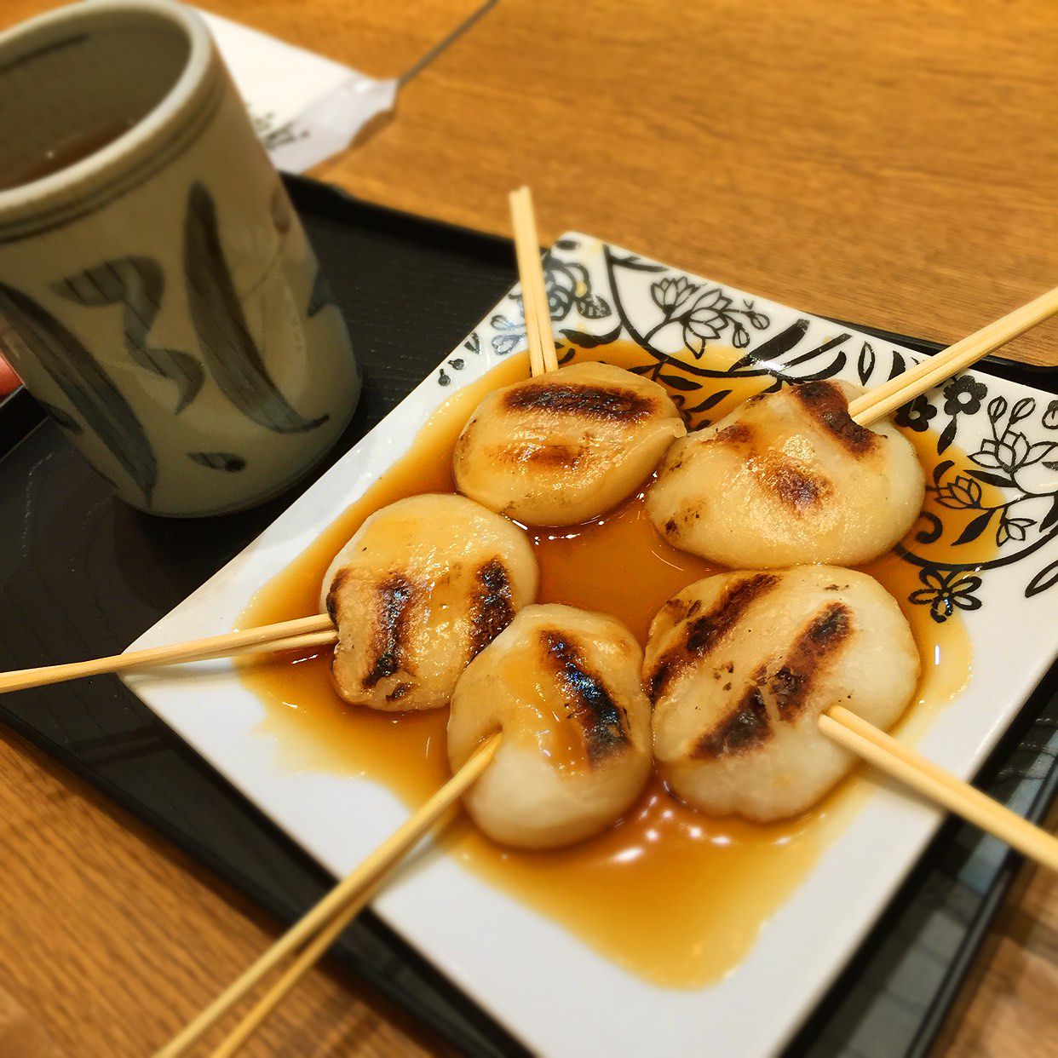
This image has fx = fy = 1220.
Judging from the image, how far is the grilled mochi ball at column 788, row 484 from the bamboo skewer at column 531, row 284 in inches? 2.7 inches
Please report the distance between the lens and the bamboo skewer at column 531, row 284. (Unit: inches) 8.9 inches
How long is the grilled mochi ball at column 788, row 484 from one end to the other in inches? 1.7 inches
